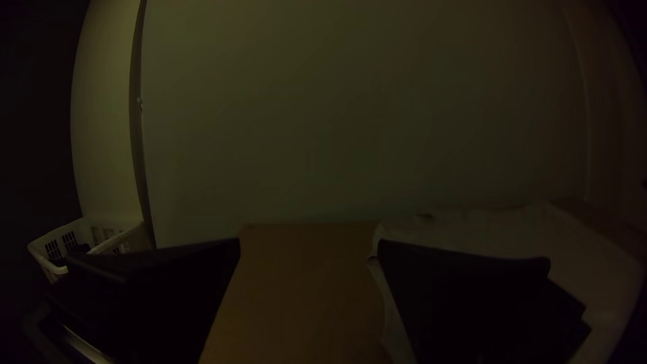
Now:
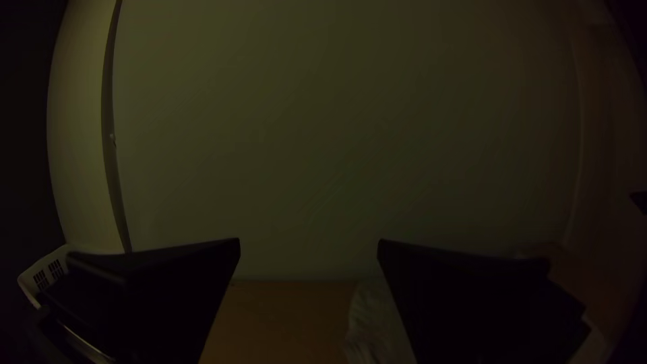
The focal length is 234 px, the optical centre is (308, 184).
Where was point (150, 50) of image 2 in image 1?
[177, 23]
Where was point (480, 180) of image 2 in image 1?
[487, 119]
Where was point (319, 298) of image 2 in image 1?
[340, 232]
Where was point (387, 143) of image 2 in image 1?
[393, 81]
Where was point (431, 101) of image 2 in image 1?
[428, 46]
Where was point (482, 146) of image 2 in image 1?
[484, 87]
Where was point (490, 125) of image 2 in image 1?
[487, 68]
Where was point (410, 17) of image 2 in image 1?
out of view
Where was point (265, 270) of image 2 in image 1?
[284, 215]
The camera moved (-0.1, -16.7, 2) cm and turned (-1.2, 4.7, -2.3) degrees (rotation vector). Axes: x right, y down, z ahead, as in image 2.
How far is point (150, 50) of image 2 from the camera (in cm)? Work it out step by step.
In image 1: (177, 23)
Lens distortion: too large to triangulate
Depth by eye ≈ 44.6 cm
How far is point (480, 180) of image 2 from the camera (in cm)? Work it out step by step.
In image 1: (487, 119)
Lens distortion: too large to triangulate
Depth by eye ≈ 52.0 cm
